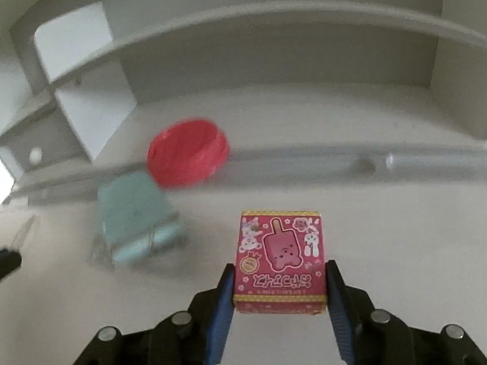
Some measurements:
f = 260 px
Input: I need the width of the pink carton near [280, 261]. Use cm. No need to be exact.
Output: 4
